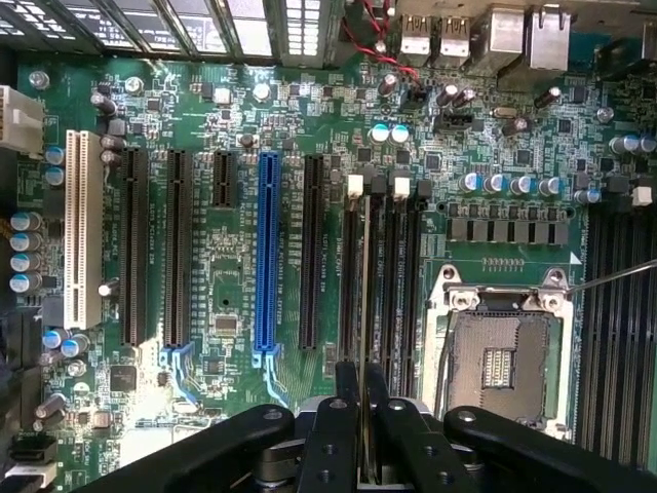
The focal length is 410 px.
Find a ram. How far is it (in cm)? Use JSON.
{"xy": [365, 299], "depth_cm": 19.2}
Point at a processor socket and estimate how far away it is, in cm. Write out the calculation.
Location: (504, 359)
Opposite edges: (424, 349), (571, 353)
Size in pixels = √((571 − 424)² + (353 − 349)²) = 147 px
Real size ≈ 7.7 cm
Depth = focal length × real size / size in pixels = 410 × 7.7 / 147 = 21.5 cm
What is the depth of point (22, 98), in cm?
16.8
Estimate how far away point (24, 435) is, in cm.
18.6
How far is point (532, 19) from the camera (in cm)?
16.7
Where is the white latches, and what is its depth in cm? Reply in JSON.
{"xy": [355, 187], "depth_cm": 17.7}
